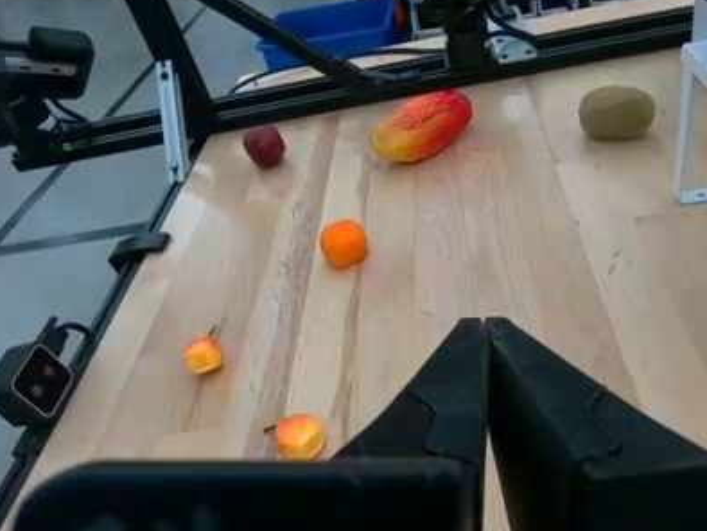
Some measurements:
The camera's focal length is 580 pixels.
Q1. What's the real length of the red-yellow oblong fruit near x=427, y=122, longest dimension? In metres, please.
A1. It comes to about 0.116 m.

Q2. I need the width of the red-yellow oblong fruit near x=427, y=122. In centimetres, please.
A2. Approximately 6.4 cm.

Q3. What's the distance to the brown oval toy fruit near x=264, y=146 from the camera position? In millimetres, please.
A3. About 657 mm.

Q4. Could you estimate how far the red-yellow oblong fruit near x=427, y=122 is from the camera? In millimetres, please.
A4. Looks like 602 mm.

